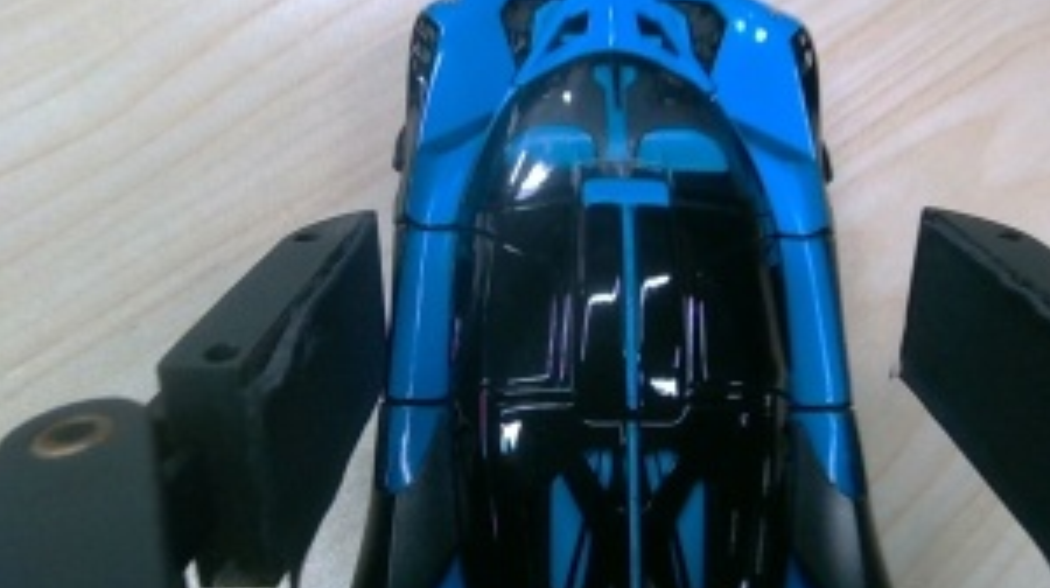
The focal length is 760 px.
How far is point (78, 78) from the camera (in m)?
0.146
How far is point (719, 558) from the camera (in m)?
0.077
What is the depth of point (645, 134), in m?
0.096
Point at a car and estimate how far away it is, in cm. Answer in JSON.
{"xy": [617, 474], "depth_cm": 7.8}
